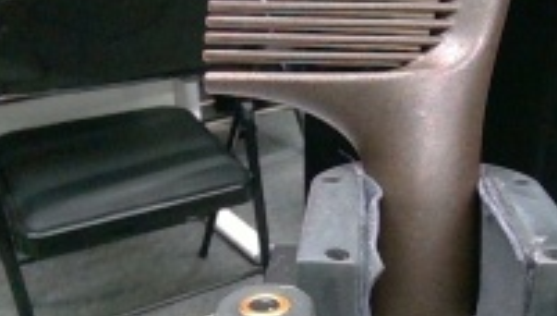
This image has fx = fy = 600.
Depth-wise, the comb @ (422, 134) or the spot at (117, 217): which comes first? the comb @ (422, 134)
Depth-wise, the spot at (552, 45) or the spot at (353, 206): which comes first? the spot at (353, 206)
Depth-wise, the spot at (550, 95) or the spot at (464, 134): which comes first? the spot at (464, 134)
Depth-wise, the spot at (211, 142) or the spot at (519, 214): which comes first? the spot at (519, 214)
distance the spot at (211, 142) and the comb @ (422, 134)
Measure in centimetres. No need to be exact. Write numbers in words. one hundred eleven centimetres
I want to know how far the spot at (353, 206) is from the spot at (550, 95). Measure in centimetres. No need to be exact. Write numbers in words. one hundred twenty-eight centimetres
